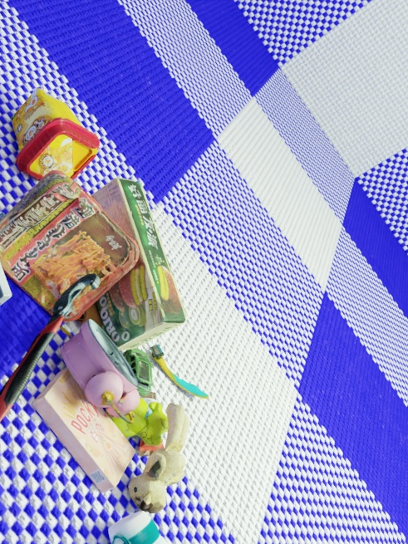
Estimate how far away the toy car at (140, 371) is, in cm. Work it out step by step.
Opposite edges: (129, 349), (148, 395)
Physical size ≈ 7.6 cm
Apparent size = √((148 − 129)² + (395 − 349)²) = 50 px
Focal length ≈ 760 px
Depth = focal length × physical size ÷ apparent size = 760 × 7.6 ÷ 50 = 115.5 cm
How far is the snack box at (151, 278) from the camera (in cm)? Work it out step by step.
Opposite edges: (100, 188), (150, 339)
Physical size ≈ 24.1 cm
Apparent size = √((150 − 100)² + (339 − 188)²) = 159 px
Depth = focal length × physical size ÷ apparent size = 760 × 24.1 ÷ 159 = 115.2 cm
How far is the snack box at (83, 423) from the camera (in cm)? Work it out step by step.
Opposite edges: (47, 385), (122, 475)
Physical size ≈ 15.9 cm
Apparent size = √((122 − 47)² + (475 − 385)²) = 117 px
Depth = focal length × physical size ÷ apparent size = 760 × 15.9 ÷ 117 = 103.3 cm
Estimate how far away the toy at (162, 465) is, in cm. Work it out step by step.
Opposite edges: (187, 414), (140, 509)
Physical size ≈ 14.8 cm
Apparent size = √((187 − 140)² + (509 − 414)²) = 106 px
Depth = focal length × physical size ÷ apparent size = 760 × 14.8 ÷ 106 = 106.1 cm
